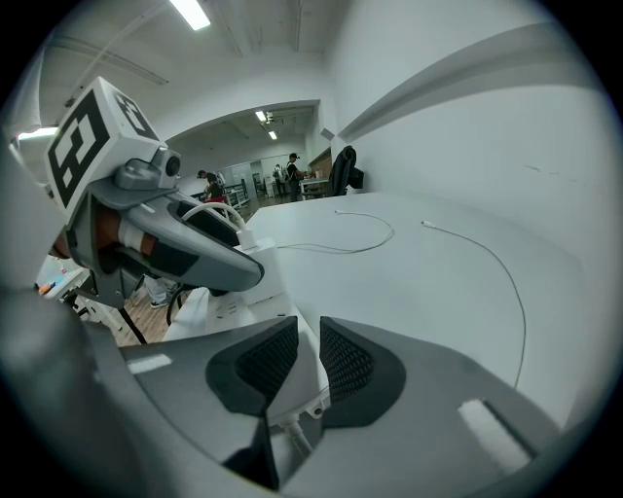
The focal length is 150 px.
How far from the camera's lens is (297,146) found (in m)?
5.07

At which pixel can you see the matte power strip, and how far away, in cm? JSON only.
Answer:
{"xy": [228, 304], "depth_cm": 15.7}

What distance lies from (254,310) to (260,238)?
0.27m

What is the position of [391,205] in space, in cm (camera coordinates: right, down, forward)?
(32.5, -16.7, 54.3)

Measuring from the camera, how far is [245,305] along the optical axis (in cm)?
15.4

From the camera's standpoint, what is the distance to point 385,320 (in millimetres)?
131

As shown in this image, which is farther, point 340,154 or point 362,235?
point 340,154

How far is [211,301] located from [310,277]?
0.14 metres

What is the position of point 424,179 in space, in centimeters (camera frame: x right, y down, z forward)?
(82.9, -49.4, 86.1)

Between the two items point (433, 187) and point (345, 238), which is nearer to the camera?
point (345, 238)

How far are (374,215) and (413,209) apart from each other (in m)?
0.18

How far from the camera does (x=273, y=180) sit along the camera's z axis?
5.25 metres

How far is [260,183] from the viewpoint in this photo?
17.358 feet

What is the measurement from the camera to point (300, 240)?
0.34m

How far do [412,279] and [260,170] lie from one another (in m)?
6.16

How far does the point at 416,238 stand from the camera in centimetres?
27.1

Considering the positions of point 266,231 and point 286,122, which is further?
point 286,122

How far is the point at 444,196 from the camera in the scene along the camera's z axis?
0.72m
